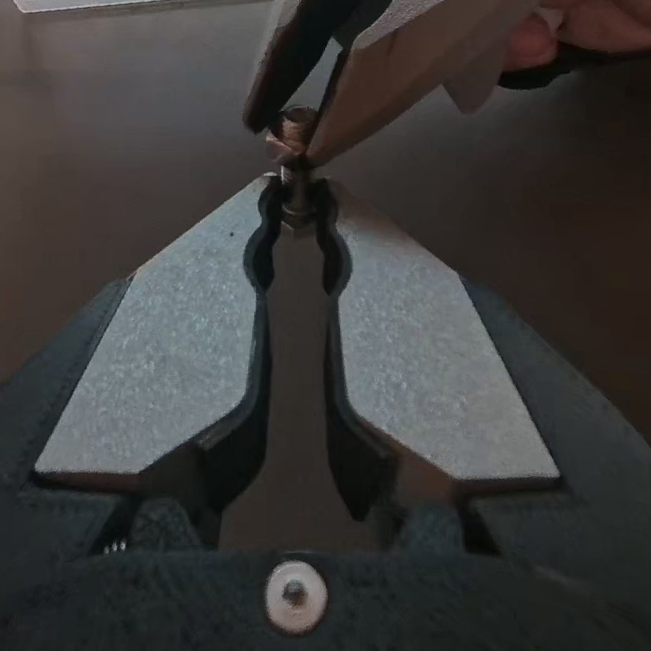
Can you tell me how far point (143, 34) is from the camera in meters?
0.25

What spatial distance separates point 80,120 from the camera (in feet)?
0.75

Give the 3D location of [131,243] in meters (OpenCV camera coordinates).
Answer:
(-0.080, -0.036, 0.207)

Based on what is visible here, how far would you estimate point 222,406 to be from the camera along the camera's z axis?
75mm

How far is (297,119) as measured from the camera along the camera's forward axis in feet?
0.39

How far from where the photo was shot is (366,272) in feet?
0.32

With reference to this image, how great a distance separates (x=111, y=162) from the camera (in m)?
0.22

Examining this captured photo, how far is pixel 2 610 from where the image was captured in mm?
54

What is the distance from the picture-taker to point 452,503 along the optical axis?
6.9 centimetres

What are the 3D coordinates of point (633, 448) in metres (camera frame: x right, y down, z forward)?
(0.039, 0.014, 0.074)

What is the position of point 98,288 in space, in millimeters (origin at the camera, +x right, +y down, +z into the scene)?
(-88, -18, 200)

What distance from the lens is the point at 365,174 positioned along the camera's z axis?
22.1 cm
